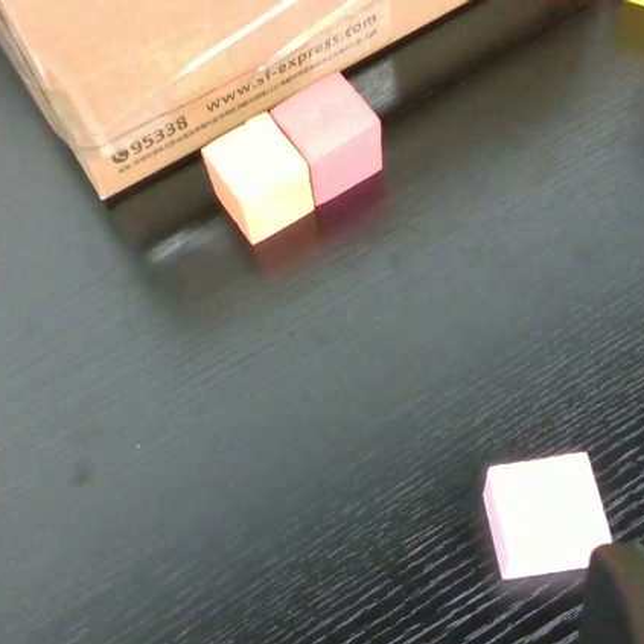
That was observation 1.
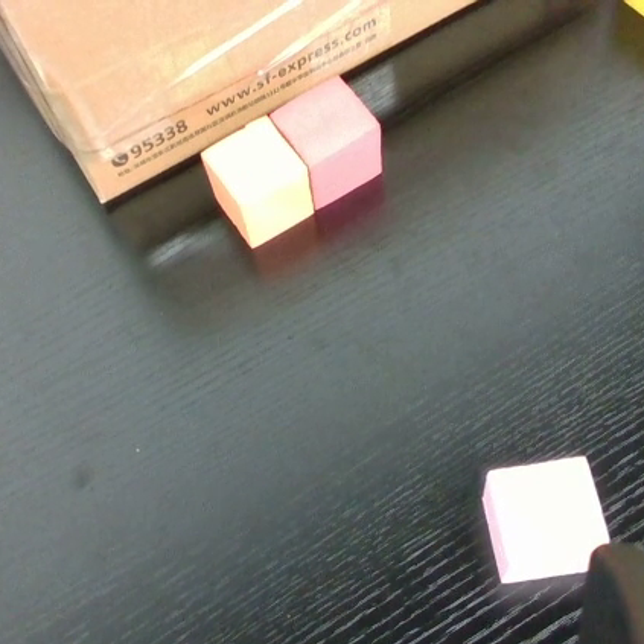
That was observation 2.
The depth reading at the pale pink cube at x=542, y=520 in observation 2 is 34 centimetres.
